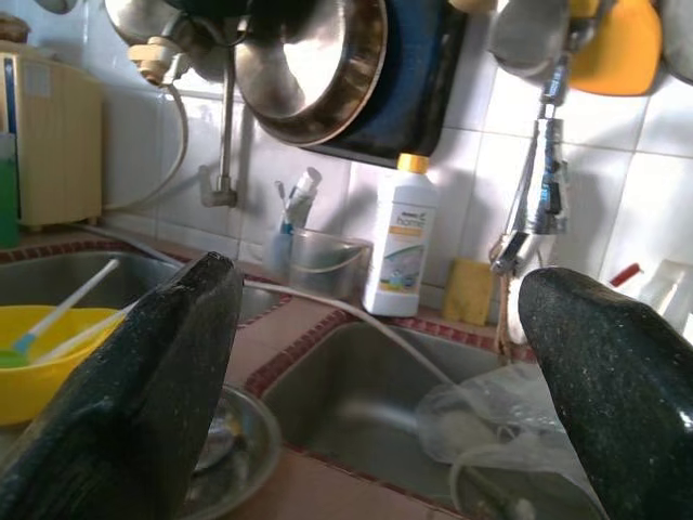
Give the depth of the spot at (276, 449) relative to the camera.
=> That's 27.0 centimeters.
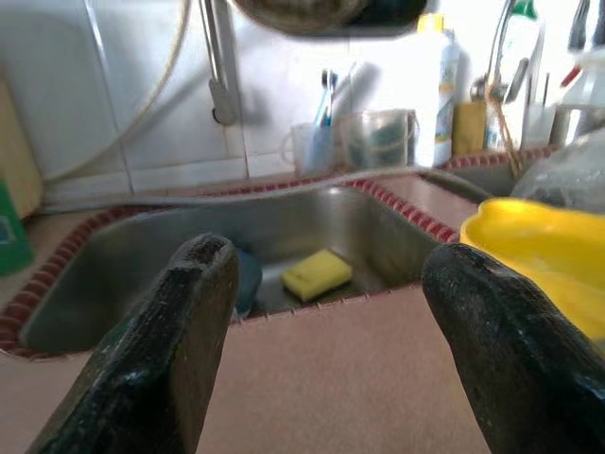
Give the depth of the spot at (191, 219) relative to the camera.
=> That's 55.5 centimeters.
